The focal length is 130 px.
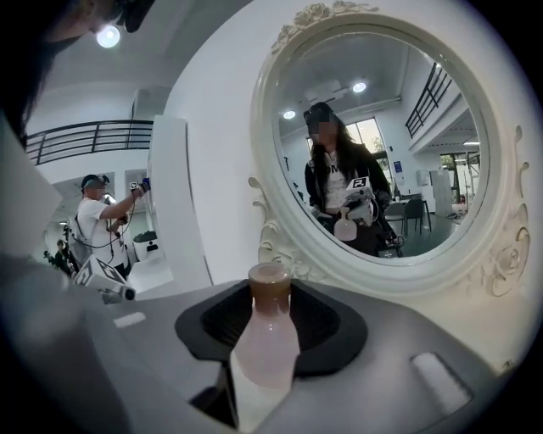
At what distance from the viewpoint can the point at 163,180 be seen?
64.9cm

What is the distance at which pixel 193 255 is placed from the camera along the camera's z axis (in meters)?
0.76

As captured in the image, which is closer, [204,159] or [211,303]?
[211,303]

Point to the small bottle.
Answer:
(265,339)

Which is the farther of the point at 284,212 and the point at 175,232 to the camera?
the point at 175,232

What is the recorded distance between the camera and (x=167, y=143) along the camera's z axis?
2.159ft

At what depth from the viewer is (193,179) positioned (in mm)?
726

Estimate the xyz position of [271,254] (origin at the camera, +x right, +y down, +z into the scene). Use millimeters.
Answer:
(-1, 99, 314)

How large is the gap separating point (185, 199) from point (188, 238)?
0.26m

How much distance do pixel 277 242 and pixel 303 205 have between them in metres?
0.11

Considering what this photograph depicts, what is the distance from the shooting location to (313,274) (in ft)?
0.83

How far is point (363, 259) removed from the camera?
198 millimetres

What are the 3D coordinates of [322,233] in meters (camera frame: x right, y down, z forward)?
(0.099, 0.035, 0.238)

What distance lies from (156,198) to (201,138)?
0.45m

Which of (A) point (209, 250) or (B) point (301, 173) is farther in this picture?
(A) point (209, 250)

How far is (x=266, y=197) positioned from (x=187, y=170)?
2.610 ft

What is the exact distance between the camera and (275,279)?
0.299 ft

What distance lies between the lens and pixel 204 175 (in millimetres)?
577
